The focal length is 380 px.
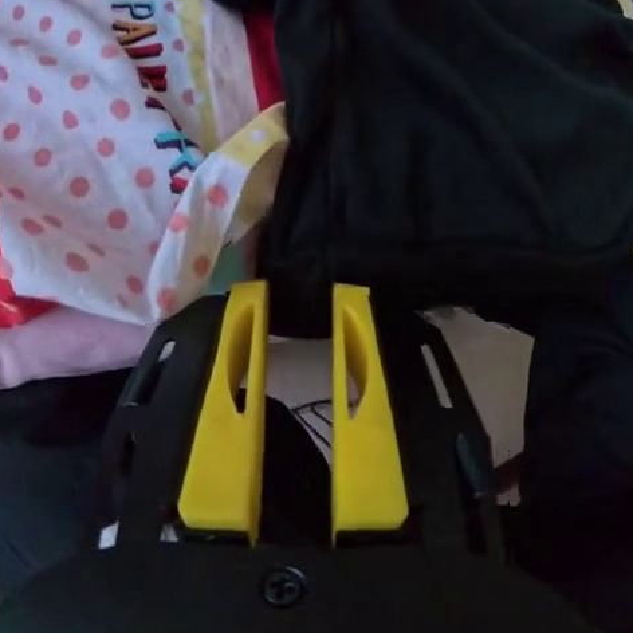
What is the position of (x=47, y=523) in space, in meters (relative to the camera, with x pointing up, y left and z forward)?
(-0.097, 0.121, 0.132)

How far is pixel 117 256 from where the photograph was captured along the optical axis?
0.122 metres

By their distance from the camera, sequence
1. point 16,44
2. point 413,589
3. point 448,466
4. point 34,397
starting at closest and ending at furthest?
point 413,589
point 448,466
point 16,44
point 34,397

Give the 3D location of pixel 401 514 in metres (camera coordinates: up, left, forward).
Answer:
(-0.037, -0.016, 0.064)

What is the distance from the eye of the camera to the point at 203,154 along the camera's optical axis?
13.0 cm

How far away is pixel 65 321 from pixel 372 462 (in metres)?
0.135

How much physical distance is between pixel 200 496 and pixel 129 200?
11.5cm

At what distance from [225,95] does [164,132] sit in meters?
0.037

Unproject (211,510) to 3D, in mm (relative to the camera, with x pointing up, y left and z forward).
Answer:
(-35, 19, 62)

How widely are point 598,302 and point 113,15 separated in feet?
1.591

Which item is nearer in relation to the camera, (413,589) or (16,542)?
(413,589)

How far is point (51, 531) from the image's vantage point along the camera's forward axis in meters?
0.131

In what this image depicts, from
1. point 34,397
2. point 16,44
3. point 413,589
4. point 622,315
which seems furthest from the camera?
point 622,315

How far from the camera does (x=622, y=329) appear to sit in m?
0.340

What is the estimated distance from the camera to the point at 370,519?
0.209ft

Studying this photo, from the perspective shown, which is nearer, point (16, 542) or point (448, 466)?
point (448, 466)

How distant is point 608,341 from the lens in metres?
0.349

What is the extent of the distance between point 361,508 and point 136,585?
4.1 cm

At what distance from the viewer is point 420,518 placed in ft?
0.209

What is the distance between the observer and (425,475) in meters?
0.071

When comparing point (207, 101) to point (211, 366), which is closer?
point (211, 366)

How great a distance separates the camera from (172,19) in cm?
13.4

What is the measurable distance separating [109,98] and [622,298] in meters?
0.478
